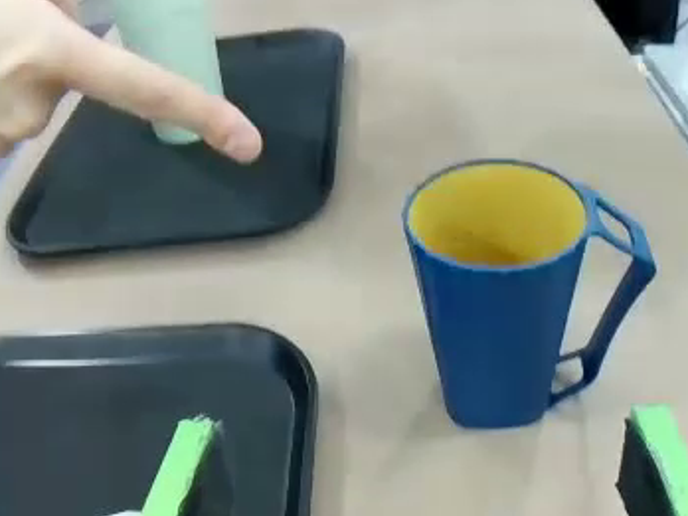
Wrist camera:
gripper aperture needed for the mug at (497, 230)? I'd put it at 10.1 cm.
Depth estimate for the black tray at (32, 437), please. 35.0 cm.
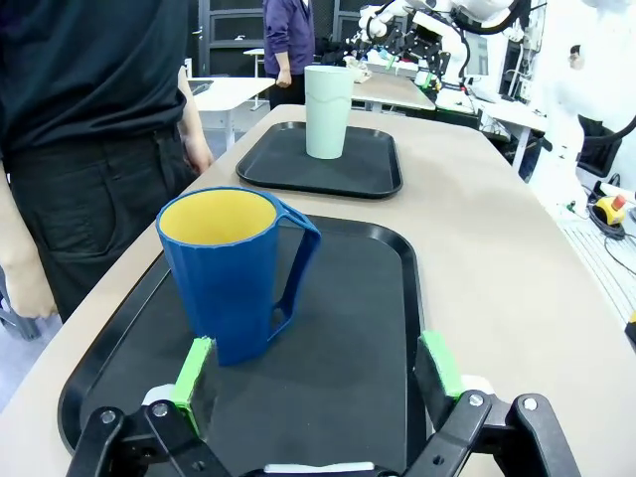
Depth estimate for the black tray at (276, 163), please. 59.7 cm.
